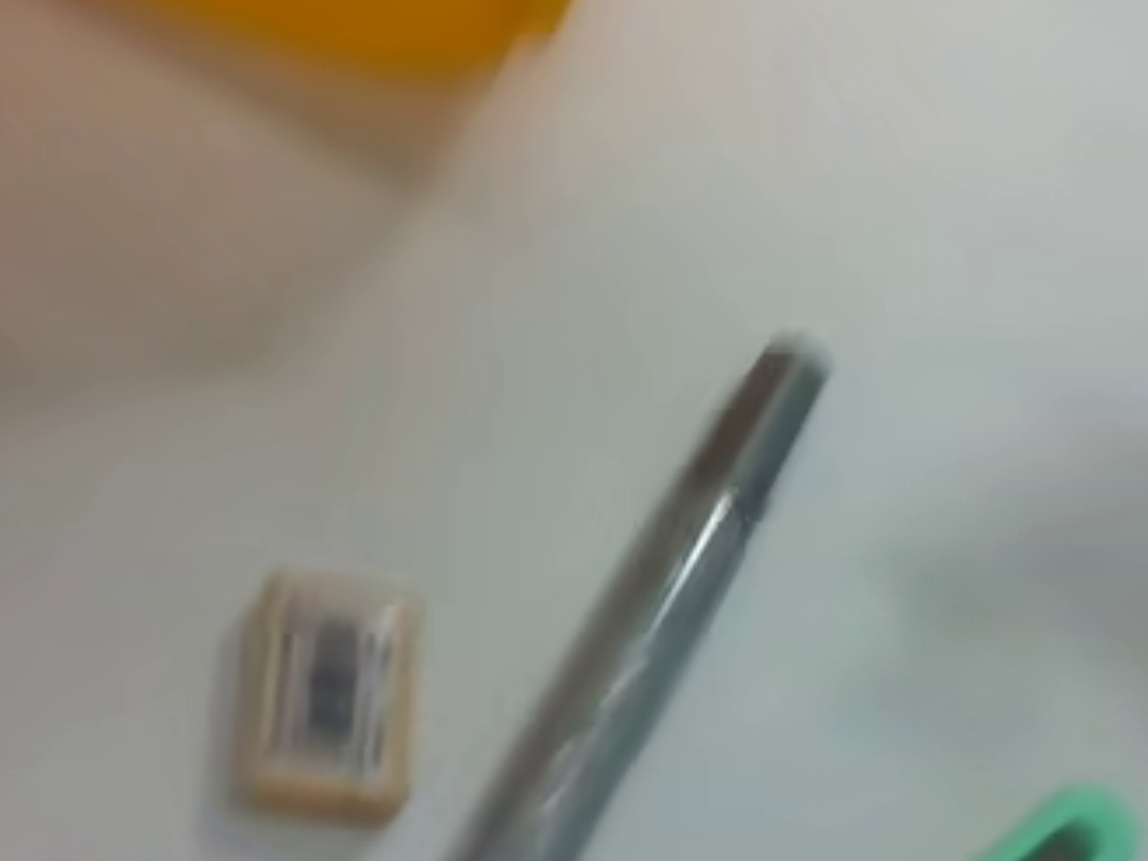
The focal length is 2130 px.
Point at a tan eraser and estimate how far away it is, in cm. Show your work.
Location: (330, 663)
Edge pixels: (320, 818), (334, 580)
Size in pixels = √((334 - 320)² + (818 - 580)²) = 238 px
Actual size ≈ 3.5 cm
Distance from the camera = focal length · actual size / size in pixels = 2130 · 3.5 / 238 = 31.3 cm
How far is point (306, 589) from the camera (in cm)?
30.1
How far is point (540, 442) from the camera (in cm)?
33.9
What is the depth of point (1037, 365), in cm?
37.7
